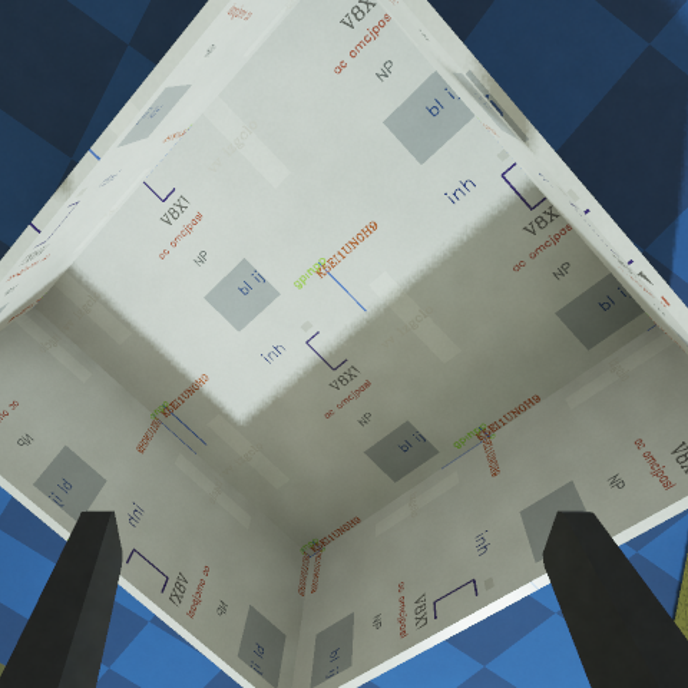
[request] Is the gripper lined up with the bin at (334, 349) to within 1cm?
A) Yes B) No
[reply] B) No
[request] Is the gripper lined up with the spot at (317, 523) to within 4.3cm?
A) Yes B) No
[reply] B) No
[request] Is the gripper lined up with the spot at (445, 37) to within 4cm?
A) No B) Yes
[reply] A) No
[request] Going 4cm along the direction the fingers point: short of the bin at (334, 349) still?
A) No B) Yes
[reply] B) Yes
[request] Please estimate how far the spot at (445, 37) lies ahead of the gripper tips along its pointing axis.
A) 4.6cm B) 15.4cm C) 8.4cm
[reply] A) 4.6cm
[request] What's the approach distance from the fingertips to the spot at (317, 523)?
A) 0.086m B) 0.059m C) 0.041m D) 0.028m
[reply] A) 0.086m
